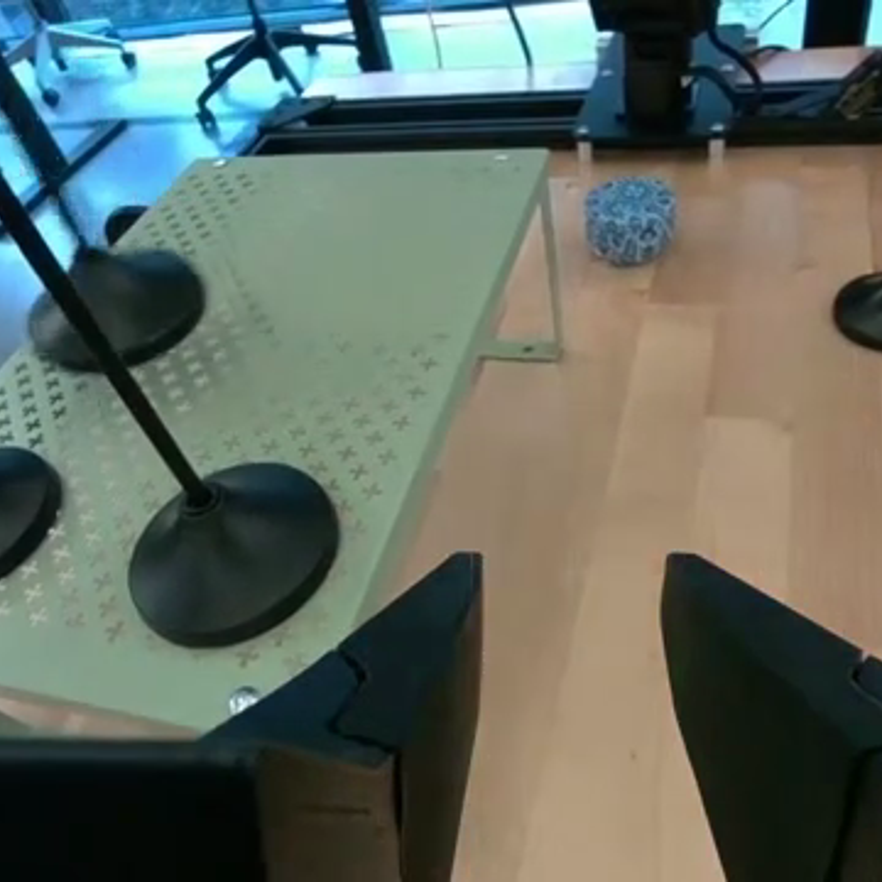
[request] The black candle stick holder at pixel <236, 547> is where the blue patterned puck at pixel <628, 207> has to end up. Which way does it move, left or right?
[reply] left
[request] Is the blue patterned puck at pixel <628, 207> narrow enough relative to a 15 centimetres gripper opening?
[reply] yes
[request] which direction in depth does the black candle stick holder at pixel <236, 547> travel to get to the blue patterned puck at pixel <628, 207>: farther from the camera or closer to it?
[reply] farther
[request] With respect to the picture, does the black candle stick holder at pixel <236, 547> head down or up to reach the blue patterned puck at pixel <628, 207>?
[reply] up
